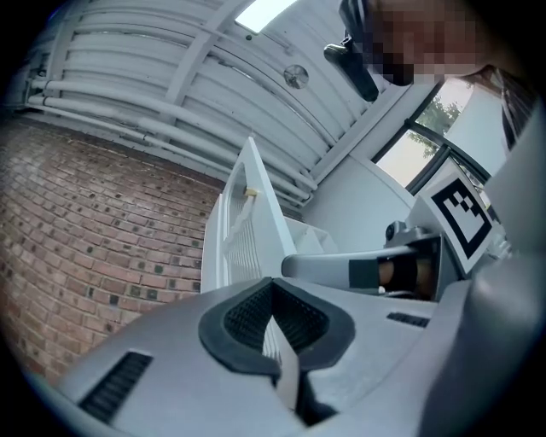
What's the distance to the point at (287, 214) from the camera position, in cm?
Close to 164.9 cm.

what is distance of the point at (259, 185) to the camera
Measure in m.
0.217 m from the camera.

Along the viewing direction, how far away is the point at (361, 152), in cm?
It's 142.5 cm away.

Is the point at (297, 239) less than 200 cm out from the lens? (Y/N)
Y

